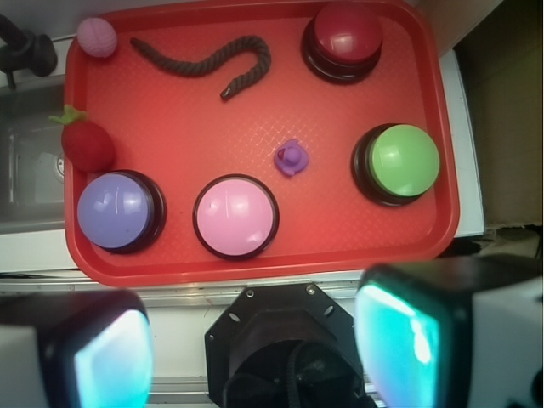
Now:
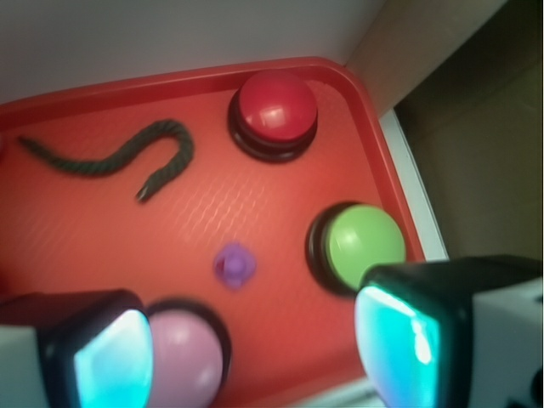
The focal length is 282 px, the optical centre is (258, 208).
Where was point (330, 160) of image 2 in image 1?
[387, 88]
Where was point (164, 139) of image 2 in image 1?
[247, 52]
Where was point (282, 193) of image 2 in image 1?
[339, 110]
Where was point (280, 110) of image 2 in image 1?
[348, 38]
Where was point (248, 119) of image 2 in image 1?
[320, 41]
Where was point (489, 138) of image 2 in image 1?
[532, 84]
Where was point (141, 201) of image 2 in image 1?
[224, 99]
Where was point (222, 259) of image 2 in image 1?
[282, 151]
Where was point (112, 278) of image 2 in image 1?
[195, 154]
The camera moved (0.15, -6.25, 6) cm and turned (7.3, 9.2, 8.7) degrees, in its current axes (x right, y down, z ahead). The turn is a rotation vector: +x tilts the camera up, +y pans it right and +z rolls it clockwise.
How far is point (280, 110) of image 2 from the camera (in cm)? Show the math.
In image 1: (348, 38)
Lens distortion: too large to triangulate
Depth by eye ~ 24.3 cm
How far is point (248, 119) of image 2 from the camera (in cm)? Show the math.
In image 1: (320, 41)
Lens distortion: too large to triangulate
Depth by eye ~ 24.1 cm
